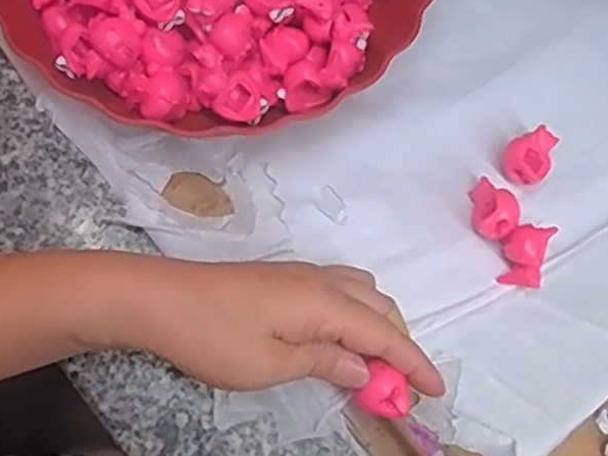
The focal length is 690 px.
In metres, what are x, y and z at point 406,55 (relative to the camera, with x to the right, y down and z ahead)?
(0.058, -0.099, 0.391)

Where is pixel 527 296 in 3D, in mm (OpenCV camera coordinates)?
(114, 34, 370)

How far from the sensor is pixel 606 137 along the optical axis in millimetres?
399

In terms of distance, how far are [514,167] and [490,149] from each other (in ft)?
0.068

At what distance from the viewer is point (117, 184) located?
0.357 m

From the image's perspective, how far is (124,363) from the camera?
1.128 feet

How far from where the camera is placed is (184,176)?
0.365 meters

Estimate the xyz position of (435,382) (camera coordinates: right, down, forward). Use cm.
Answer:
(5.7, 6.7, 32.0)

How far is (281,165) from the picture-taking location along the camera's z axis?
0.365 m

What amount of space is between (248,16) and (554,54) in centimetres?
18.5

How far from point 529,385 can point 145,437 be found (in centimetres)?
18.9

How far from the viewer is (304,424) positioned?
1.142 ft

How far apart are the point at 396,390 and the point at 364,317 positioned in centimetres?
3.7

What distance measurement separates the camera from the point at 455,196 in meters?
0.379

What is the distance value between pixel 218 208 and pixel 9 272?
11.4 centimetres

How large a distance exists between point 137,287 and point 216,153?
108 millimetres

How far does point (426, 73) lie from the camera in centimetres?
39.1

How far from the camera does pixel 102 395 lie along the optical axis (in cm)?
33.9
